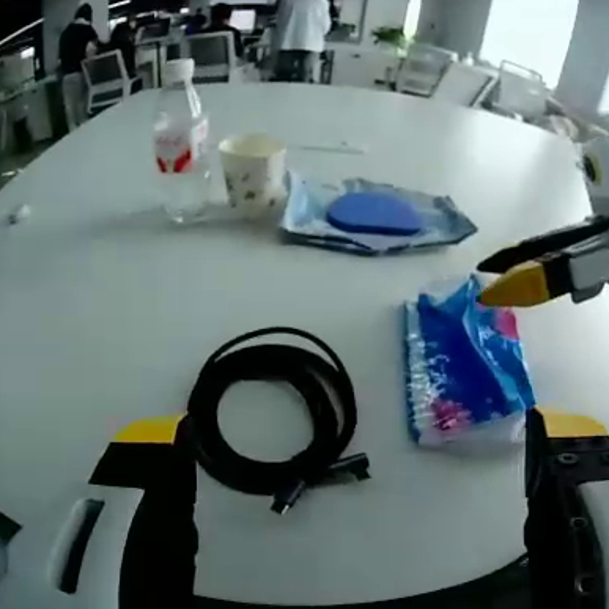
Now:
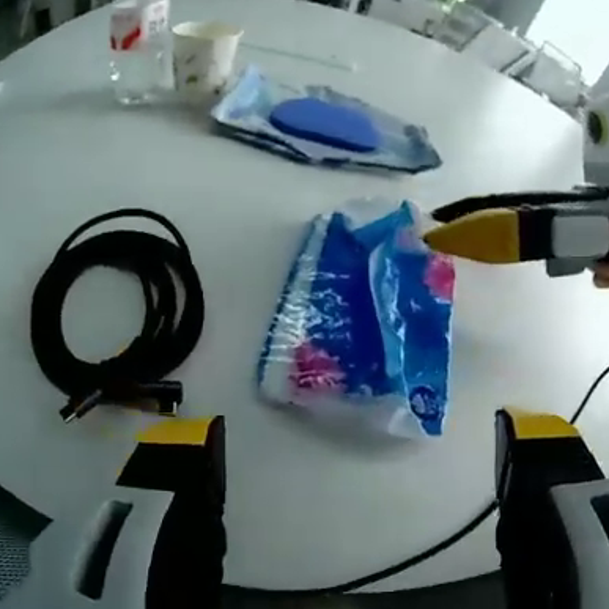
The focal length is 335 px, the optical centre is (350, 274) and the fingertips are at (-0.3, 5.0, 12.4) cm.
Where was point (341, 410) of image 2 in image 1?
[478, 436]
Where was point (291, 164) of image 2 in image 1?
[361, 258]
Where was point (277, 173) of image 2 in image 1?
[355, 269]
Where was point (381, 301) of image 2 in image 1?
[484, 352]
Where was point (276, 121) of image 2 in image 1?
[335, 222]
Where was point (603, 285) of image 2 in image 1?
out of view
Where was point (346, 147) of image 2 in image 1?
[400, 233]
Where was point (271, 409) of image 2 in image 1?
[429, 453]
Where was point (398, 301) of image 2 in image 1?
[490, 349]
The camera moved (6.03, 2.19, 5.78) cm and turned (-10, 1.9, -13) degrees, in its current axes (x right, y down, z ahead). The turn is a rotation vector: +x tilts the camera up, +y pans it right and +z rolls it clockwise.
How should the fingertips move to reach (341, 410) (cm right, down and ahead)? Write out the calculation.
In image 1: (478, 436)
Lens distortion: too large to triangulate
Estimated depth: about 15.2 cm
Right of the camera: about -0.4 cm
Down from the camera: about 6.5 cm
Offset = (right, down, depth) - fingertips = (-0.4, 6.5, 15.2) - (-0.3, 5.0, 12.4) = (-0.1, 1.5, 2.8) cm
Would closing now pinch that exact spot? no
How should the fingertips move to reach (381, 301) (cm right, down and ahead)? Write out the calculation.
In image 1: (484, 352)
Lens distortion: too large to triangulate
Estimated depth: about 17.1 cm
Right of the camera = (x - centre x) * depth / focal length = (381 - 350) * 17.1 / 335 = 1.6 cm
Down from the camera = (y - centre y) * depth / focal length = (301 - 274) * 17.1 / 335 = 1.4 cm
Offset = (right, down, depth) - fingertips = (1.6, 1.4, 17.1) - (-0.3, 5.0, 12.4) = (1.9, -3.6, 4.7) cm
Would closing now pinch that exact spot? no
